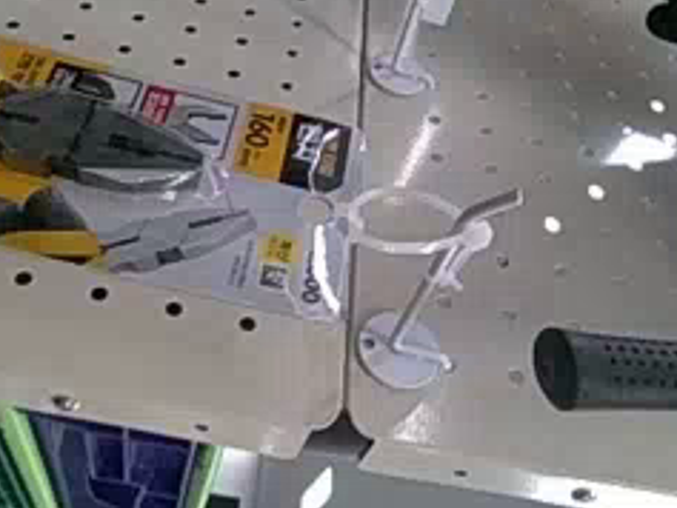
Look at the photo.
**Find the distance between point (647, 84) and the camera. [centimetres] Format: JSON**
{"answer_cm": 41.0}

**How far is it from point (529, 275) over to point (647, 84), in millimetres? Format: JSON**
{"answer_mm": 199}

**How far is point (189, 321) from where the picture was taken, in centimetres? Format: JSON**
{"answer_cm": 23.2}

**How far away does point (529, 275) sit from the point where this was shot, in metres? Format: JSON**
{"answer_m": 0.290}

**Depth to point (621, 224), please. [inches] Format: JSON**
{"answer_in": 12.8}

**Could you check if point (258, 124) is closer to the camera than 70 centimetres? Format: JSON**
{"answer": true}

